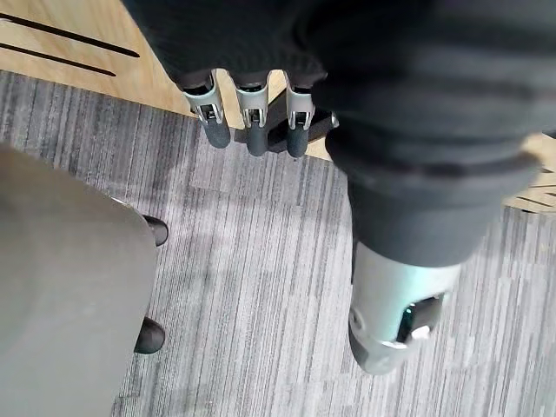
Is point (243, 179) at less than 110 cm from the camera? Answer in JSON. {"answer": true}
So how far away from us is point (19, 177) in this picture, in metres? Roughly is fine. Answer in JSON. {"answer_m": 0.11}
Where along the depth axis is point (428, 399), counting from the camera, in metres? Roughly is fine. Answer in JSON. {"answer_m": 0.86}
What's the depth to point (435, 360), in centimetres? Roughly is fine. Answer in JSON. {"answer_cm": 86}
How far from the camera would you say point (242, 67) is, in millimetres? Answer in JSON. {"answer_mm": 85}
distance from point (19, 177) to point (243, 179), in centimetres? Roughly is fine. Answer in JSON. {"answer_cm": 53}
